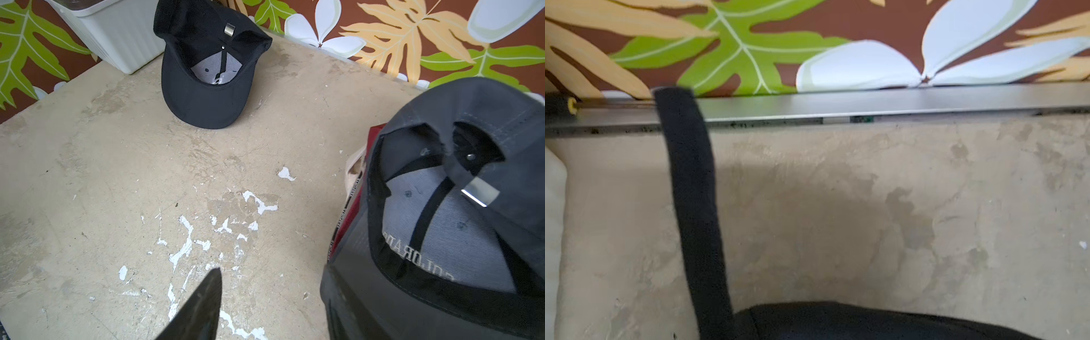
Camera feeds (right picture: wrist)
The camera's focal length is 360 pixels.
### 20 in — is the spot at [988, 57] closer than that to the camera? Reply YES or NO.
YES

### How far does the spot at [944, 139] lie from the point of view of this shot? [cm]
31.7

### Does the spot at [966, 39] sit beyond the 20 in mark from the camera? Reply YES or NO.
NO

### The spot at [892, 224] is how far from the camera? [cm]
28.9

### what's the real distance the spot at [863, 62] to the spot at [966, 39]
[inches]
2.7

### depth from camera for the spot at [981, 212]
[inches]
12.0

